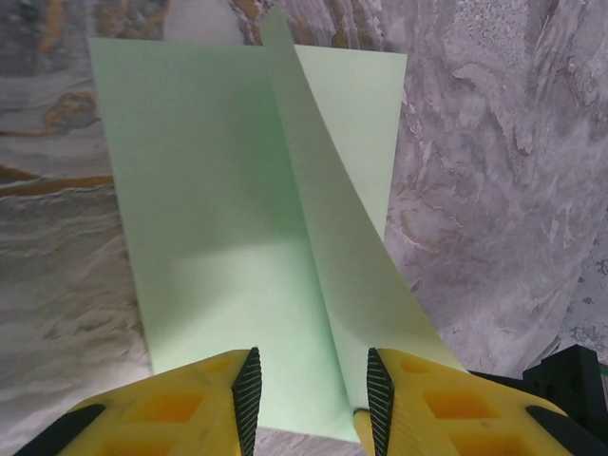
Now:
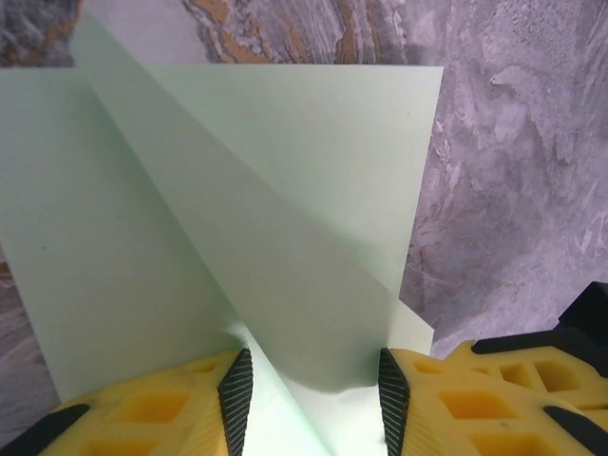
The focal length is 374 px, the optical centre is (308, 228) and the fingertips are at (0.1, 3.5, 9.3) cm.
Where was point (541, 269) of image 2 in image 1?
[511, 251]
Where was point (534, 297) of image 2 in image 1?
[507, 278]
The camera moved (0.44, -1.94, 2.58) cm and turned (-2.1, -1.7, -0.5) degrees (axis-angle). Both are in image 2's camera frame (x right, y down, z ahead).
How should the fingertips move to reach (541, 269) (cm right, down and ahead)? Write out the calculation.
In image 1: (511, 251)
Lens distortion: small
Corrected for the turn = (511, 251) rotated by (2.1, 1.7, 0.5) degrees = (525, 239)
Parallax in y = 239 - 269 = -30 px
Pixels from centre = 239 - 228 = 11 px
Depth = (focal length · move down - pixels from centre · move ahead) / parallax = (374 · (-1.94) - 11 · 2.58) / (-30) = (-725.56 - 28.38) / (-30) = -753.94 / (-30) = 25.1 cm
Right of the camera ≈ 15.8 cm
Down from the camera ≈ 2.8 cm
From the fingertips = (right, down, depth) - fingertips = (15.8, 2.8, 25.1) - (0.1, 3.5, 9.3) = (15.7, -0.7, 15.8) cm
Between the fingers? no
